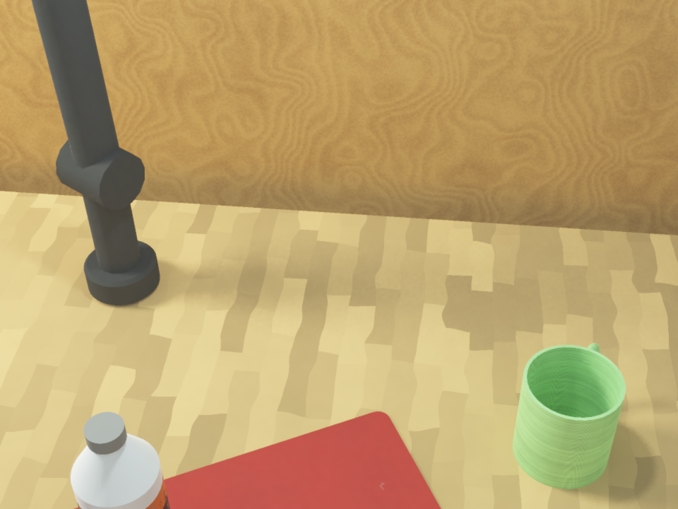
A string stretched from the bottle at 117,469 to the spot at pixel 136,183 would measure 359 mm.
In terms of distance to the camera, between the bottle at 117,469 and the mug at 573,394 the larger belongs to the mug.
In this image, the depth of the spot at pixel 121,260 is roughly 1058 mm.
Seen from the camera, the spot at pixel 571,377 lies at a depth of 916 mm.
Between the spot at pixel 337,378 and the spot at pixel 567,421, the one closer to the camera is the spot at pixel 567,421.
